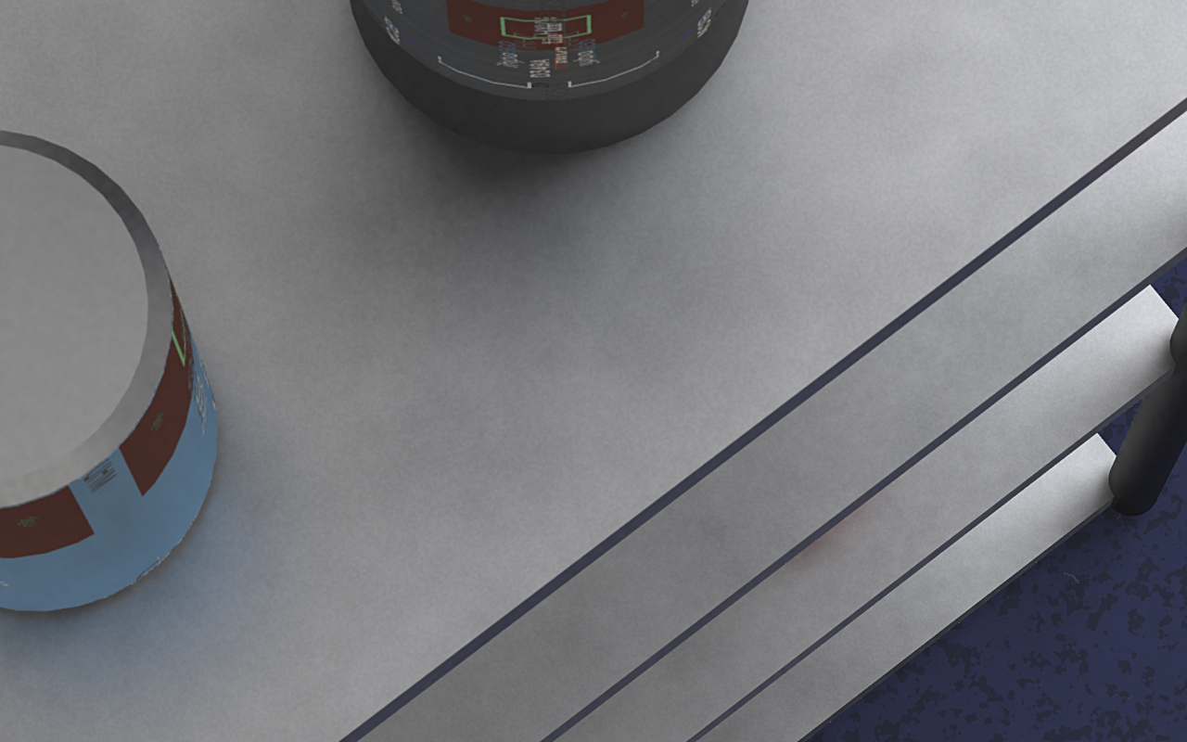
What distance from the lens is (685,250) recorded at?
1.01 metres

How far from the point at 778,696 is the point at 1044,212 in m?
0.54

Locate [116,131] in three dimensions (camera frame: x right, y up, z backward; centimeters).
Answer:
(-10.2, 5.1, -101.4)

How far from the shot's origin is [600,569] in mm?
1177

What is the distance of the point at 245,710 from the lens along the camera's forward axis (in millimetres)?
984

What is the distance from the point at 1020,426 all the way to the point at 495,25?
1.559 feet

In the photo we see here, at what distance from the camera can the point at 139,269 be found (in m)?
0.89

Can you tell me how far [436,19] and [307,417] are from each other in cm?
10.4

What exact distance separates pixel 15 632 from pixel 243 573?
0.160 ft

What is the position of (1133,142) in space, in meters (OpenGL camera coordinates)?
(0.116, 0.049, -1.017)

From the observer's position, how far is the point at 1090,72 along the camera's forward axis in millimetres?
1015

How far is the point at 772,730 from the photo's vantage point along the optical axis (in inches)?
60.54

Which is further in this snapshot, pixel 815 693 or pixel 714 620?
pixel 815 693

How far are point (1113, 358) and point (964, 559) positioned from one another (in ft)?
0.61

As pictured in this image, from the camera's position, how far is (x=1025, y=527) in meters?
1.55

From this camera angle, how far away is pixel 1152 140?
3.944ft

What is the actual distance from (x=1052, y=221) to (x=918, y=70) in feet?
0.62

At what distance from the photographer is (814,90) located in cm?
101.5

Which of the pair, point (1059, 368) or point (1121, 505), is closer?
point (1059, 368)

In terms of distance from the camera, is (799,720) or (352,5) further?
(799,720)

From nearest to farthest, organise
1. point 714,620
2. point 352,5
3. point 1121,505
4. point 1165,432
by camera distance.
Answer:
point 352,5, point 714,620, point 1165,432, point 1121,505

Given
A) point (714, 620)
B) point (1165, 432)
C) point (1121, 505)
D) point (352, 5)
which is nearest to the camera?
point (352, 5)

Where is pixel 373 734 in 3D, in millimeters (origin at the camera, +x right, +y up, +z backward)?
(-54, -89, -1168)
